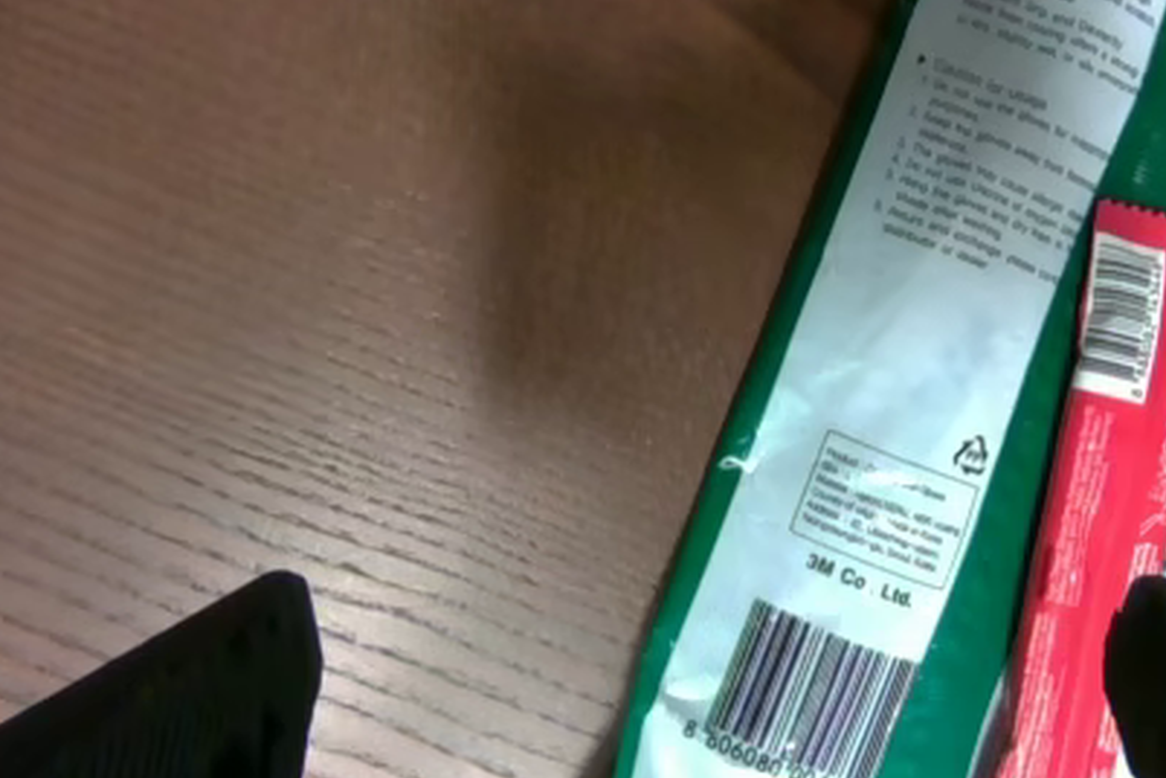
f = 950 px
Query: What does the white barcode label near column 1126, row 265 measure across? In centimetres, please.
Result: ~1.5 cm
